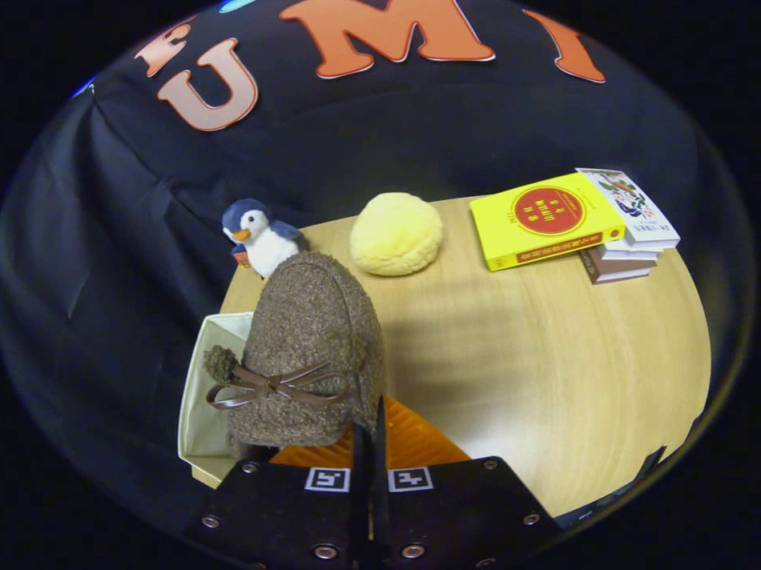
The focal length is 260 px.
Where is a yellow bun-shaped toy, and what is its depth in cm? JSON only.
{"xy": [397, 228], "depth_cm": 41.1}
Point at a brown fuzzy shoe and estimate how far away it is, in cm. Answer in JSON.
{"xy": [304, 383], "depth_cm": 11.5}
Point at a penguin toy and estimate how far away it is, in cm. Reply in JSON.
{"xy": [262, 234], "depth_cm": 50.5}
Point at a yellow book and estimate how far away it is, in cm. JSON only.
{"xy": [546, 218], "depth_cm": 37.4}
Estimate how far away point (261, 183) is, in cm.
69.4
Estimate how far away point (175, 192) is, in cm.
69.8
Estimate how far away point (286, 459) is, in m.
0.08
